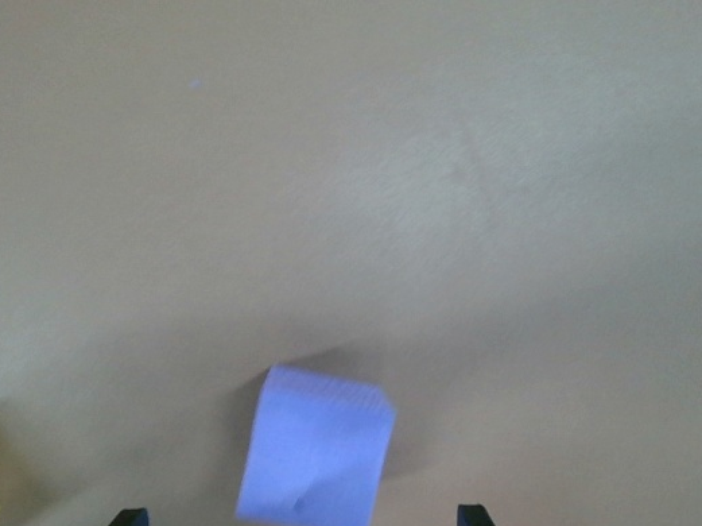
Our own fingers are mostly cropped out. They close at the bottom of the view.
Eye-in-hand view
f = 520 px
Report the distance the loose purple block seen at (315,453) lies ahead of the fingertips along the gripper's heading. Use metres. Round it. Number only.
0.06
